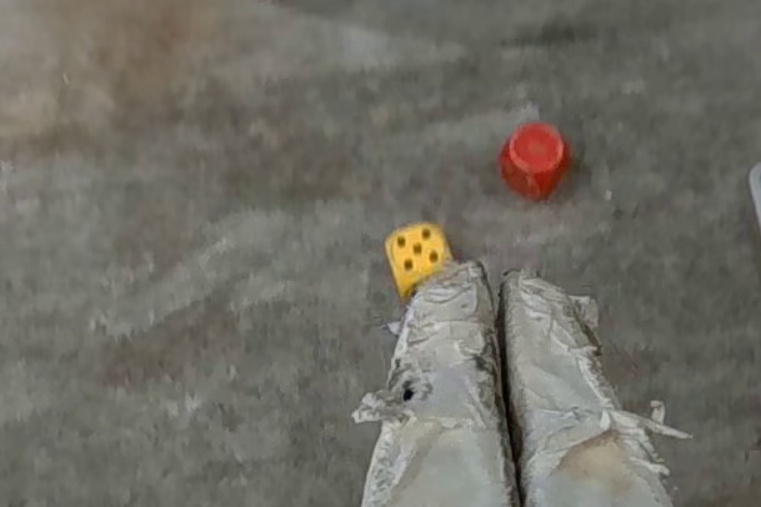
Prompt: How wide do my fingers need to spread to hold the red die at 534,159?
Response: 5.8 cm.

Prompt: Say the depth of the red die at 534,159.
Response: 68.9 cm.

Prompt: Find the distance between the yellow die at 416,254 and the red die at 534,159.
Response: 13.3 cm.

